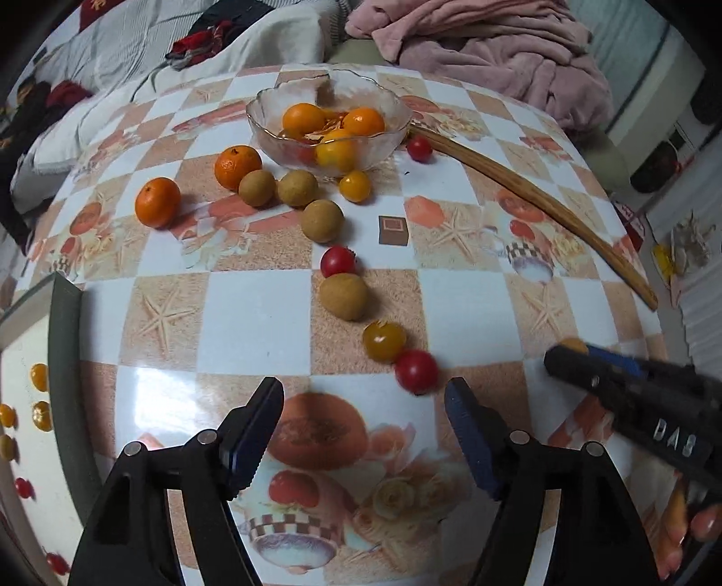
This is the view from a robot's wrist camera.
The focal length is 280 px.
Question: Quick check: width of the yellow tomato @ (384, 341)? (Unit: cm)
Answer: ~2.3 cm

Question: Compute the depth of the yellow tomato @ (384, 341) in camera coordinates. (Unit: cm)
Answer: ~13.4 cm

Question: Based on this photo, what's the distance between the red tomato @ (415, 371) and the yellow tomato @ (384, 341)? (Unit: cm)
Answer: ~2.1 cm

Question: What's the range from the camera to the red tomato @ (415, 371)? (Unit: cm)
Answer: ~13.0 cm

